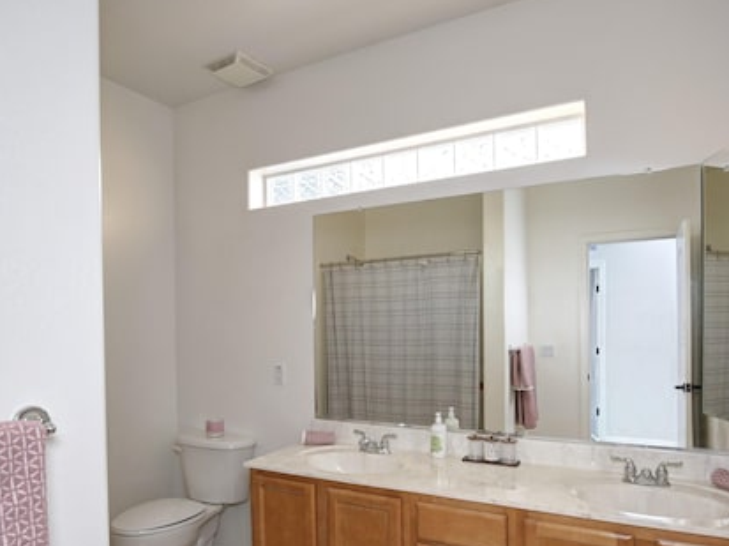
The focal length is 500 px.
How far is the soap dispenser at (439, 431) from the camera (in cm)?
242.2
